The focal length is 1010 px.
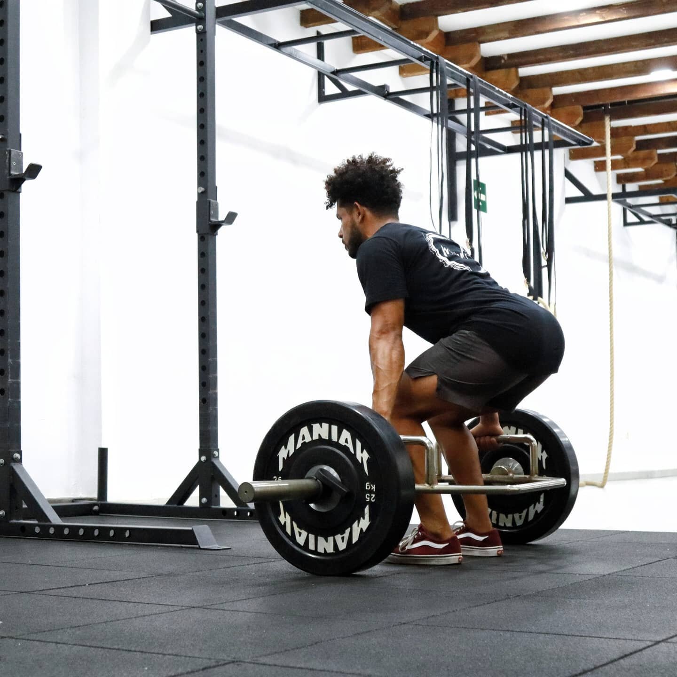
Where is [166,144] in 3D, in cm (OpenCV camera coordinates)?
(-78, -88, 456)

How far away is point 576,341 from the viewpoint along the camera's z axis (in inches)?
332

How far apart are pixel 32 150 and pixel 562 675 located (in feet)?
11.1

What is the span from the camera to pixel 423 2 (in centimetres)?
543

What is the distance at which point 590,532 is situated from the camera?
10.6ft

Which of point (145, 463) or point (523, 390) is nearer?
point (523, 390)

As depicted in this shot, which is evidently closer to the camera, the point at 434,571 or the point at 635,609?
the point at 635,609

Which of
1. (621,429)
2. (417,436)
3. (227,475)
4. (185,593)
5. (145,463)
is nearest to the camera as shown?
(185,593)

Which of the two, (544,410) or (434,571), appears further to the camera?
(544,410)

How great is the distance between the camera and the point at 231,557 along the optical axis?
266 cm

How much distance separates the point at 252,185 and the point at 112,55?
1038 mm

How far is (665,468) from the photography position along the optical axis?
294 inches

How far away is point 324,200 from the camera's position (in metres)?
5.70

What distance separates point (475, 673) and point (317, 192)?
14.7 feet

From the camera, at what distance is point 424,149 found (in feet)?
21.6

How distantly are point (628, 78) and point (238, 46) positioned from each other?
2.88 meters

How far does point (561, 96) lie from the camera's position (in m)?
7.14

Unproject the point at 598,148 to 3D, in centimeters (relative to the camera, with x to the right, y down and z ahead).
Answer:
(216, -157, 834)

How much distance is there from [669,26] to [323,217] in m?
2.29

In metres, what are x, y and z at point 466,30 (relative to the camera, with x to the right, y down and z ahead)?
(0.74, -1.78, 5.83)

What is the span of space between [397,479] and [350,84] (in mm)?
3738

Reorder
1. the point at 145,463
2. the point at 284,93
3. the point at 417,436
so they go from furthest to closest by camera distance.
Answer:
the point at 284,93
the point at 145,463
the point at 417,436

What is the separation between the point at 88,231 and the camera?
4242 mm
